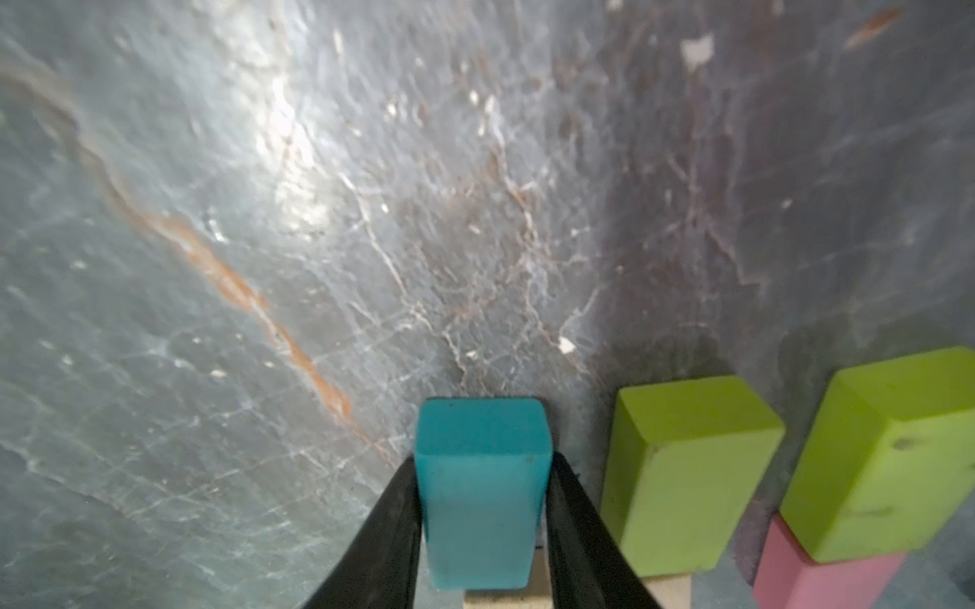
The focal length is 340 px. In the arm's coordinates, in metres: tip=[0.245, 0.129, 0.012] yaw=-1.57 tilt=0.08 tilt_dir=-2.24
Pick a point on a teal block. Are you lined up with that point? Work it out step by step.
Teal block: pixel (479, 506)
Where the gripper would land: (481, 489)
Error right in the picture ≈ -0.001 m
Error up in the picture ≈ 0.009 m (measured in the arm's xy plane; from this camera angle, the point appears below the landing spot)
Picture right, in the arm's axes = (cos(yaw), sin(yaw)) = (cos(-1.57), sin(-1.57)) = (0.001, -1.000)
Picture up, in the arm's axes = (-sin(yaw), cos(yaw)) = (1.000, 0.001)
Move = error right × picture right + error up × picture up = -0.001 × (0.001, -1.000) + 0.009 × (1.000, 0.001) = (0.009, 0.001) m
Goal = tip + move = (0.245, 0.129) + (0.009, 0.001) = (0.254, 0.130) m
Length of the move = √(0.009² + 0.001²) = 0.009 m
Lined up (within 0.02 m)? 0.009 < 0.02, so yes
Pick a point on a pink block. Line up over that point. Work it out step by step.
Pink block: pixel (823, 573)
Where the gripper would land: (481, 489)
Error right in the picture ≈ 0.104 m
Error up in the picture ≈ -0.029 m
Picture right, in the arm's axes = (cos(yaw), sin(yaw)) = (cos(-1.57), sin(-1.57)) = (0.001, -1.000)
Picture up, in the arm's axes = (-sin(yaw), cos(yaw)) = (1.000, 0.001)
Move = error right × picture right + error up × picture up = 0.104 × (0.001, -1.000) + (-0.029) × (1.000, 0.001) = (-0.029, -0.104) m
Goal = tip + move = (0.245, 0.129) + (-0.029, -0.104) = (0.216, 0.025) m
Length of the move = √((-0.029)² + (-0.104)²) = 0.108 m
Lined up before the move (within 0.02 m)? 0.108 ≥ 0.02, so no
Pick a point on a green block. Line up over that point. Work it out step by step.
Green block: pixel (685, 475)
Where the gripper would land: (481, 489)
Error right in the picture ≈ 0.044 m
Error up in the picture ≈ 0.021 m
Picture right, in the arm's axes = (cos(yaw), sin(yaw)) = (cos(-1.57), sin(-1.57)) = (0.001, -1.000)
Picture up, in the arm's axes = (-sin(yaw), cos(yaw)) = (1.000, 0.001)
Move = error right × picture right + error up × picture up = 0.044 × (0.001, -1.000) + 0.021 × (1.000, 0.001) = (0.021, -0.044) m
Goal = tip + move = (0.245, 0.129) + (0.021, -0.044) = (0.266, 0.085) m
Length of the move = √(0.021² + (-0.044)²) = 0.049 m
Lined up before the move (within 0.02 m)? 0.049 ≥ 0.02, so no
